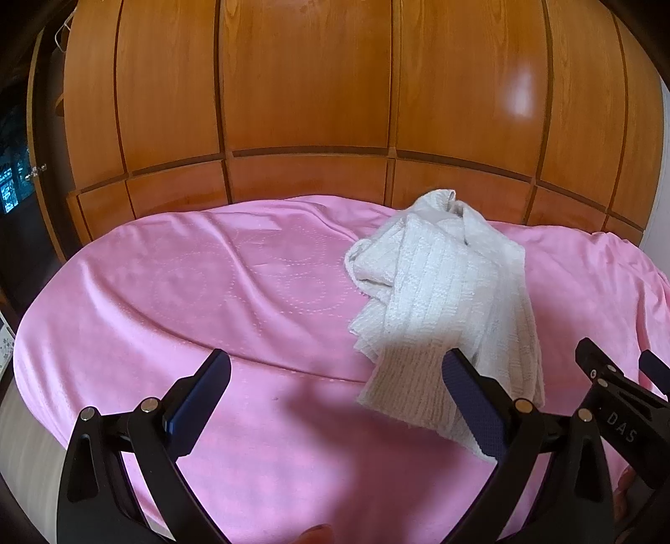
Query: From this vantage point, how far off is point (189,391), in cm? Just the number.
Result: 7.3
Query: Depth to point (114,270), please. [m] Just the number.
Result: 0.380
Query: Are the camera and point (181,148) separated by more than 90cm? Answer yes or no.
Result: No.
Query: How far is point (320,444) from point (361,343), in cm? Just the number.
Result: 11.3
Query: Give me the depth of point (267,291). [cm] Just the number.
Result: 33.4
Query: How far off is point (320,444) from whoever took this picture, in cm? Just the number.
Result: 17.5
